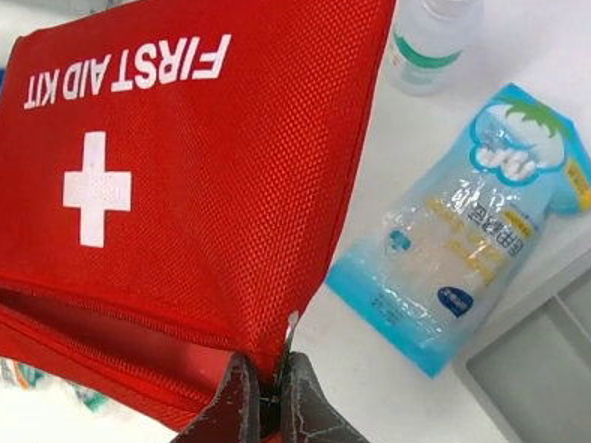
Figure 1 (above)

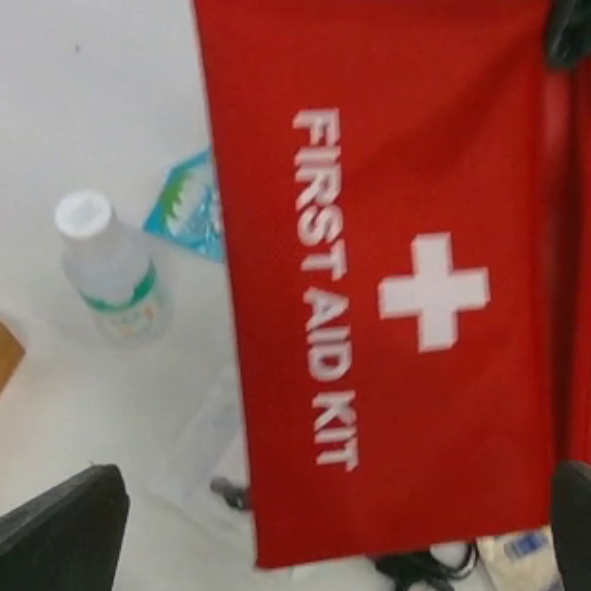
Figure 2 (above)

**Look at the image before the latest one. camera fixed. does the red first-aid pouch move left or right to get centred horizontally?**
right

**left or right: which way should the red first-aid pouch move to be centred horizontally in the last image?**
left

